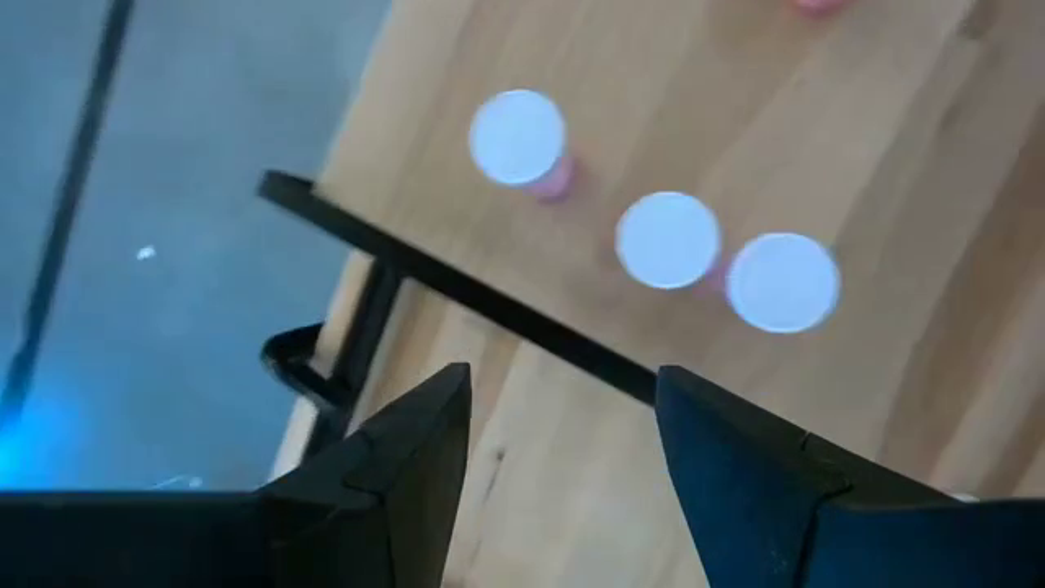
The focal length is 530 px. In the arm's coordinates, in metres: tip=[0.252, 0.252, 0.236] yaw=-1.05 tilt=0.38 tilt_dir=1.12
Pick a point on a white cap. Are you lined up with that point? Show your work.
White cap: pixel (670, 244)
Going straight down, the gripper lands at: (602, 348)
Offset right in the image ≈ 0.021 m
Offset up in the image ≈ 0.033 m
Image right, in the arm's axes = (cos(yaw), sin(yaw)) = (cos(-1.05), sin(-1.05)) = (0.498, -0.867)
Image up, in the arm's axes = (-sin(yaw), cos(yaw)) = (0.867, 0.498)
Move = offset right × image right + offset up × image up = 0.021 × (0.498, -0.867) + 0.033 × (0.867, 0.498) = (0.039, -0.002) m
New position = tip + move = (0.252, 0.252) + (0.039, -0.002) = (0.291, 0.250) m
Length of the move = √(0.039² + (-0.002)²) = 0.039 m
Lined up (within 0.02 m)? 0.039 ≥ 0.02, so no
